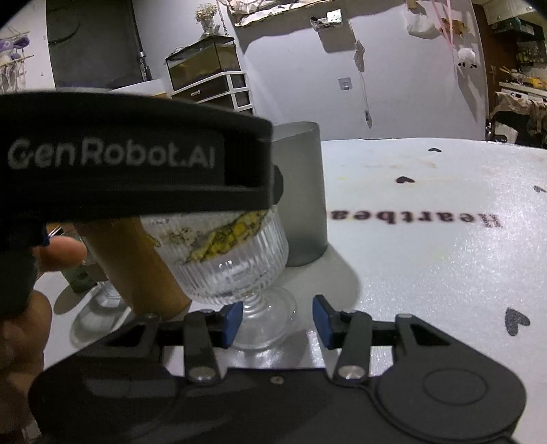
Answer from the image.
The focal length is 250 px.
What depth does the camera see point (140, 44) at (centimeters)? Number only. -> 107.9
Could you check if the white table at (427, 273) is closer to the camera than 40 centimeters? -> Yep
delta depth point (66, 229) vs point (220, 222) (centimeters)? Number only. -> 9.0
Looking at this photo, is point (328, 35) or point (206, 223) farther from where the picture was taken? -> point (328, 35)
